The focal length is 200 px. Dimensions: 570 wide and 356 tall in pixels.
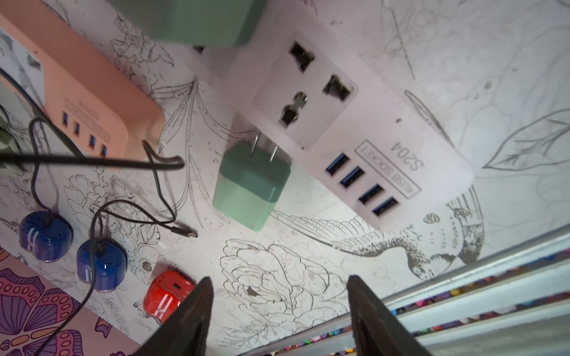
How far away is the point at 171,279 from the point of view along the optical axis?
0.233 metres

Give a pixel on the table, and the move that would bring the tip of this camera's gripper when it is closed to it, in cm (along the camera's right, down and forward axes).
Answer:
[308,277], offset (2.6, 3.9, 9.1)

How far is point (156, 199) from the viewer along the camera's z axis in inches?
7.94

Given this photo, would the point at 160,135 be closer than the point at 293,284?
Yes

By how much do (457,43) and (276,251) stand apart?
0.174m

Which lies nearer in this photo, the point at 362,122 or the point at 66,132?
the point at 362,122

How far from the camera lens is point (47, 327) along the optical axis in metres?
0.448

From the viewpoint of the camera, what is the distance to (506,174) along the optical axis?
10.7 centimetres

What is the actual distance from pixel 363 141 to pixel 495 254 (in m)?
0.123

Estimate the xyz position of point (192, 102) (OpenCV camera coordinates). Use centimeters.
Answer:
(-6.1, -4.7, 14.1)

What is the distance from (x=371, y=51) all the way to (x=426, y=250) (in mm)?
127

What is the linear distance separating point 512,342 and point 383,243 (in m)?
0.116

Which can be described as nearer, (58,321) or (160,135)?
(160,135)

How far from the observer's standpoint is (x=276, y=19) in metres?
0.080

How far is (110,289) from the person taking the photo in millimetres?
270

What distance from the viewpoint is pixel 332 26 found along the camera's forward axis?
0.101m

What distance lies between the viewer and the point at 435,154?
0.278 feet

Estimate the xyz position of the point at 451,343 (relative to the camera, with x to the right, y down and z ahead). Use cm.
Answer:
(14.4, 13.1, 16.7)
